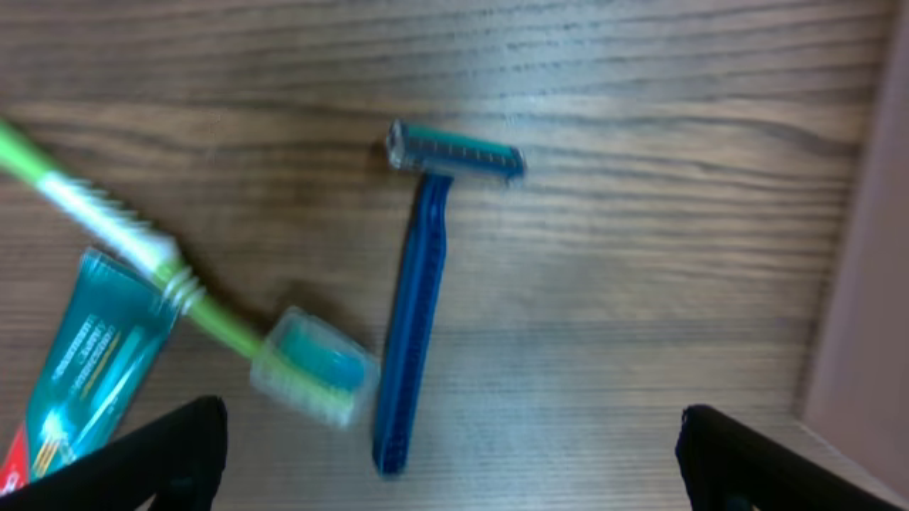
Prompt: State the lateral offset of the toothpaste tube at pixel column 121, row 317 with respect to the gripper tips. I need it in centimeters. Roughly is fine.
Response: 10 centimeters to the left.

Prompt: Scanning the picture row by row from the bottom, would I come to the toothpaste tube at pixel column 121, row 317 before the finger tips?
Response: No.

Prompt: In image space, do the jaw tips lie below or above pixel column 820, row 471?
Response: Above.

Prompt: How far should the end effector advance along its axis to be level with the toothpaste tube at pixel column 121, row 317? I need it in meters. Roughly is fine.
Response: About 0.04 meters.

